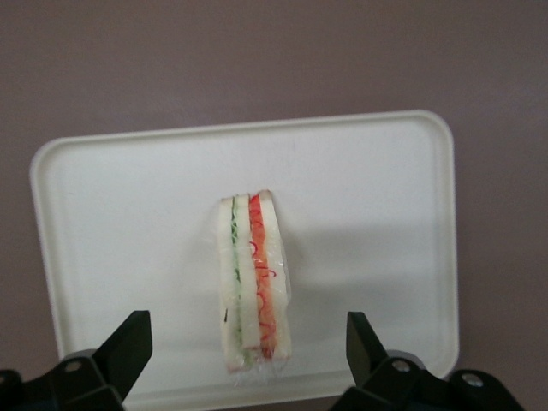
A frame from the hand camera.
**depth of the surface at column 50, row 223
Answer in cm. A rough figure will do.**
30 cm

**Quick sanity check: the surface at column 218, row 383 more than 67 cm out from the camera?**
no

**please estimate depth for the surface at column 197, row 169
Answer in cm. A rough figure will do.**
30 cm

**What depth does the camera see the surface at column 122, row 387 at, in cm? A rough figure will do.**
12 cm

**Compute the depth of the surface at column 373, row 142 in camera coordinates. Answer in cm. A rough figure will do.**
31 cm

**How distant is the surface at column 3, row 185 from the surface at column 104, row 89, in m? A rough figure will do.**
0.12 m

